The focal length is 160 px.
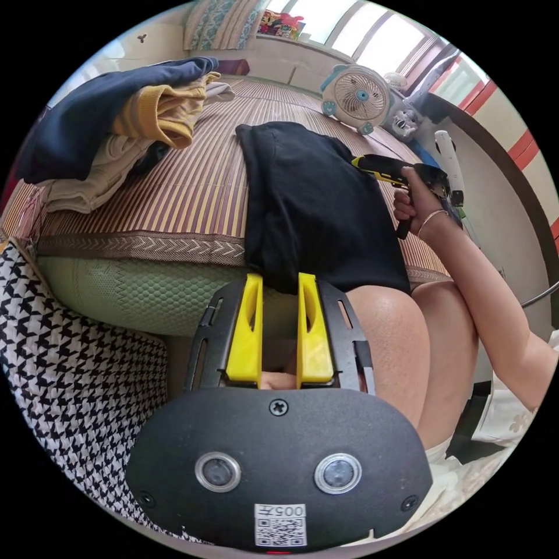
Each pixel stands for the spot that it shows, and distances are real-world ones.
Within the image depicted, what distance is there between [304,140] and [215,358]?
1.225 ft

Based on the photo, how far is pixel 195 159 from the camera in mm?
210

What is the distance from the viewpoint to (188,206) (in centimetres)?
18.4

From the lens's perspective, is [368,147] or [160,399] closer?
[160,399]

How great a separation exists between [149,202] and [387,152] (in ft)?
3.169

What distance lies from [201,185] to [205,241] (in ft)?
0.322

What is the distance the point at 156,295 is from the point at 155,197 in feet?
0.464

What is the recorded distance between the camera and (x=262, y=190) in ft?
0.663

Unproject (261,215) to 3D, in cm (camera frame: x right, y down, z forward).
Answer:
(-2.5, -8.4, 19.1)

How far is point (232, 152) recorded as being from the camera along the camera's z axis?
0.757ft

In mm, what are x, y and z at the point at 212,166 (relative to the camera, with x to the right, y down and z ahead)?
(-113, -189, 211)

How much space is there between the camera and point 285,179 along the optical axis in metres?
0.205

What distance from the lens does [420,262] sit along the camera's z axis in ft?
1.016

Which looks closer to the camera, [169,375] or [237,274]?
[237,274]

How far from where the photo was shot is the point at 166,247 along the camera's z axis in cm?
16.3

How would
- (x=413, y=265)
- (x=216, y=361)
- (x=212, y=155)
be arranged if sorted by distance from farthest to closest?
(x=413, y=265), (x=212, y=155), (x=216, y=361)

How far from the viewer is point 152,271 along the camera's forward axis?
162mm

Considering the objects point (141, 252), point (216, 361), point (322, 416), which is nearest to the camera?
point (322, 416)

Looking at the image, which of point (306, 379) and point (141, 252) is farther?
point (141, 252)

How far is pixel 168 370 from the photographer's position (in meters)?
0.509

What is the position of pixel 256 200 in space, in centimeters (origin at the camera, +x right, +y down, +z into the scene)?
(-3.3, -11.0, 19.9)

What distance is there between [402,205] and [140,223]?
41.2cm
